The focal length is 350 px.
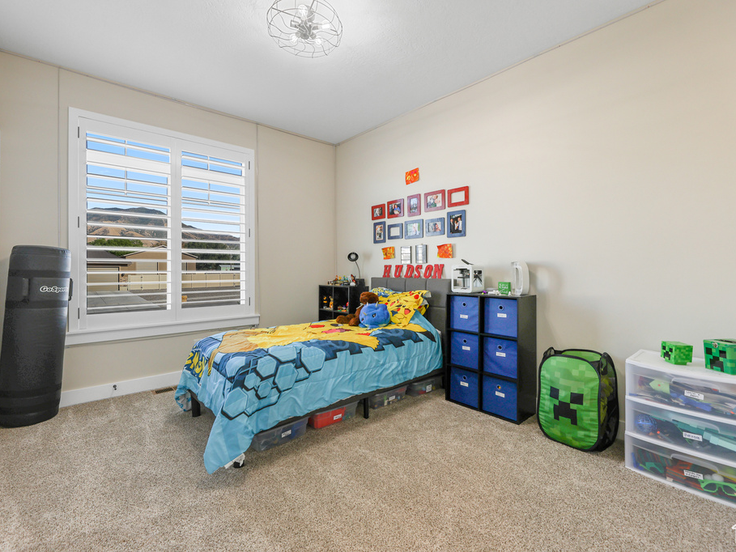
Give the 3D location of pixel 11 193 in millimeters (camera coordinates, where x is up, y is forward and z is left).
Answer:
(666, 2754, 2899)

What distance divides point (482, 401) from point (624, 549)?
4.74 feet

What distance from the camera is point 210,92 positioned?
342 centimetres

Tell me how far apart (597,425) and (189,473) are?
8.16 ft

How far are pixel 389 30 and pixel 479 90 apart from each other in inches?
45.0

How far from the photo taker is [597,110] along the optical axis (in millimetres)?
2675

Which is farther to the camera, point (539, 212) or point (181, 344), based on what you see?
point (181, 344)

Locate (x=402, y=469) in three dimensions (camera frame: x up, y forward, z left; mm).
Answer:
(-1135, 2090, -195)

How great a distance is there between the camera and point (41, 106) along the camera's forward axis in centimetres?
287

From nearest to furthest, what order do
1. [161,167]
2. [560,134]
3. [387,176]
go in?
[560,134] < [161,167] < [387,176]

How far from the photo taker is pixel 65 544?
146 cm

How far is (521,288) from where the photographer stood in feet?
9.41

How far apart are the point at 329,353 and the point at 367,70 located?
2.45m

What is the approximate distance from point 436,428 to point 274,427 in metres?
1.18

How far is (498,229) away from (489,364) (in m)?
1.19

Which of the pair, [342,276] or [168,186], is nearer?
[168,186]

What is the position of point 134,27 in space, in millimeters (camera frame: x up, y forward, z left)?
(1800, 2491, 1697)

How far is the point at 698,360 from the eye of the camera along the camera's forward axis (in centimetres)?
220

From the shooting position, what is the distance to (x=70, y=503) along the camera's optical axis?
1726 mm

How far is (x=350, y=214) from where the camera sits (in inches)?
186

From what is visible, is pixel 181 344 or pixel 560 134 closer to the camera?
pixel 560 134

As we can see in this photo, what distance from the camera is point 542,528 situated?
1.63m

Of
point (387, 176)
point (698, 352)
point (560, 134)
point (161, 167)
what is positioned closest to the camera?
point (698, 352)
